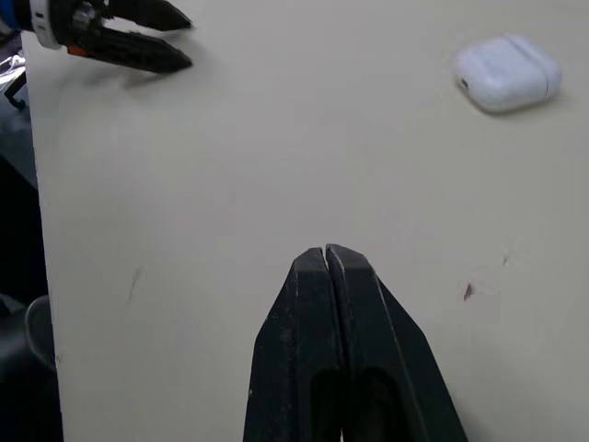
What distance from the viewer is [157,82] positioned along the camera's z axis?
1.087 feet

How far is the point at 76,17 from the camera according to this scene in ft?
0.990

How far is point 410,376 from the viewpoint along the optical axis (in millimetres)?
59

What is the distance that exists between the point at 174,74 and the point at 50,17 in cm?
10.3

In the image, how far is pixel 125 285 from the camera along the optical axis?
8.07 inches

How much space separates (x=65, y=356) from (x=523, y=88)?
28.8 centimetres

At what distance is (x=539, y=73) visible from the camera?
200 millimetres

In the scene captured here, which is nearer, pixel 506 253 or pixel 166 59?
pixel 506 253

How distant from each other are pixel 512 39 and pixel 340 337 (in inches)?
9.54

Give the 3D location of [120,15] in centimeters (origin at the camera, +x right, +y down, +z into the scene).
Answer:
(-16.9, -19.9, 34.5)

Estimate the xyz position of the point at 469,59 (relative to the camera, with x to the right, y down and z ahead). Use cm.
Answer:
(10.7, -10.1, 22.1)

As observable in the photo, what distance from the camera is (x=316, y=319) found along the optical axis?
66mm

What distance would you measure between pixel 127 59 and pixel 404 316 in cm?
34.9

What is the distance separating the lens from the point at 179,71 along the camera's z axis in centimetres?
33.4

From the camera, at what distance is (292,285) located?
75mm

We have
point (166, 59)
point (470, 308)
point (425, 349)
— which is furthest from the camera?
point (166, 59)

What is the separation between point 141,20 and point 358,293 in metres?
0.392

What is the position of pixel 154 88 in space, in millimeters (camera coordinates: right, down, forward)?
(-128, -121, 326)

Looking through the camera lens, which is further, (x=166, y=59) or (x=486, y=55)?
(x=166, y=59)

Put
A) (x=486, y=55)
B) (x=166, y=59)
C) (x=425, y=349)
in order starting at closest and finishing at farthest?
(x=425, y=349) → (x=486, y=55) → (x=166, y=59)

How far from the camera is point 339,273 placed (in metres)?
0.077

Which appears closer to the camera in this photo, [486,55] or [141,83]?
[486,55]

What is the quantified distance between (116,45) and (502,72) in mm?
305
